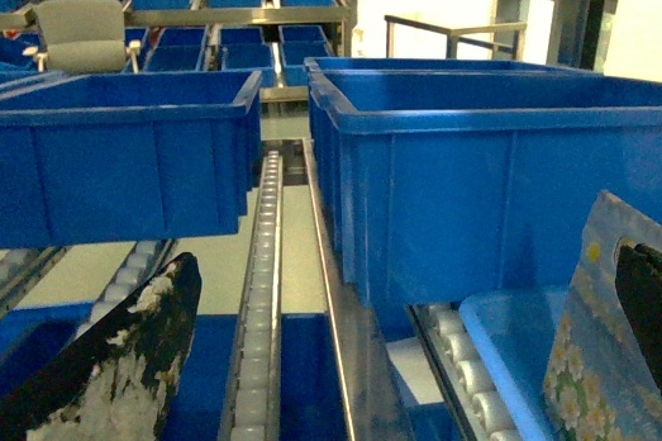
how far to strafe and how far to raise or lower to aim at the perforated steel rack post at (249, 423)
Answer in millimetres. 89mm left and 265mm down.
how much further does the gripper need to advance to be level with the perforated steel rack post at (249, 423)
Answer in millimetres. That'd be 127mm.
